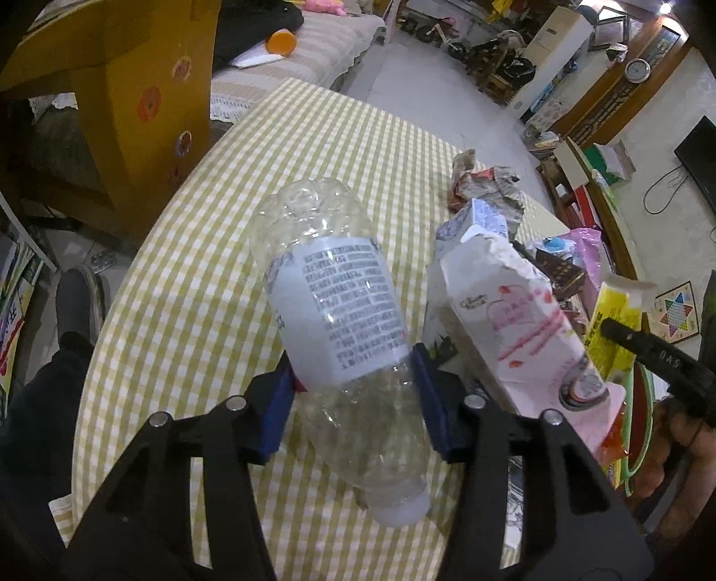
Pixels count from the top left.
1. Checking: how far is pixel (239,246) from the pink carton at (524,331)? Round it. Tell me briefly.
I'd say 6 inches.
2. Say the depth of the checked tablecloth at (188,313). Round it. Tell me briefly.
It's 5 inches away.
3. in the picture how much farther away pixel (184,410) is than the pink carton at (524,331)
Round it. Tell me briefly.
Close to 1 inch.
4. is the camera less than 54 inches away from pixel (493,61)
no
5. Estimate the distance that separates pixel (441,127) and the checked tablecloth at (188,313). Round it. Tell me briefly.
About 63 inches, straight-line.
6. How far from pixel (509,366) is pixel (493,61)? Round it. Tell me briefly.
approx 133 inches
7. Now determine: pixel (509,366) or pixel (239,246), which is farther from the camera? Tell me briefly.
The more distant is pixel (239,246).
